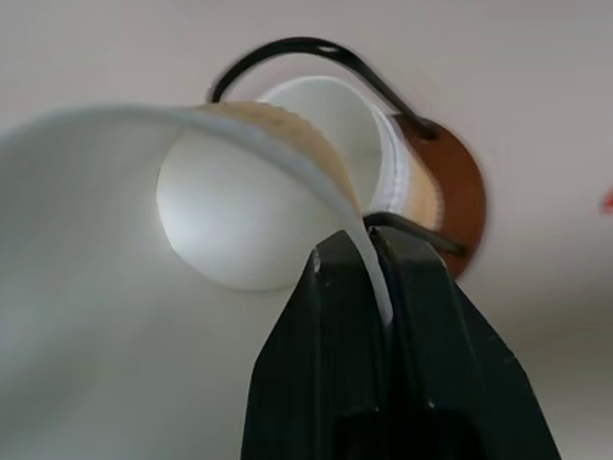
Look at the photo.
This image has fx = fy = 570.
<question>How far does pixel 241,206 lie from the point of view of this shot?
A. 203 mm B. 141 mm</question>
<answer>B</answer>
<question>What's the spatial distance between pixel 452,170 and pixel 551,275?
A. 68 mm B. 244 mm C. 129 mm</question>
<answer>A</answer>
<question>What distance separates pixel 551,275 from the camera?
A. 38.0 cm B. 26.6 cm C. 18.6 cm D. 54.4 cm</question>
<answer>B</answer>
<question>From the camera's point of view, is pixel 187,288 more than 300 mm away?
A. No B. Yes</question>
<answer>A</answer>
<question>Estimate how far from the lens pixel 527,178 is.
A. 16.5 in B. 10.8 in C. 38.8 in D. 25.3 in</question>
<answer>B</answer>
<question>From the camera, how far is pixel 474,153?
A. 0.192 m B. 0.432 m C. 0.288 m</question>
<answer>C</answer>
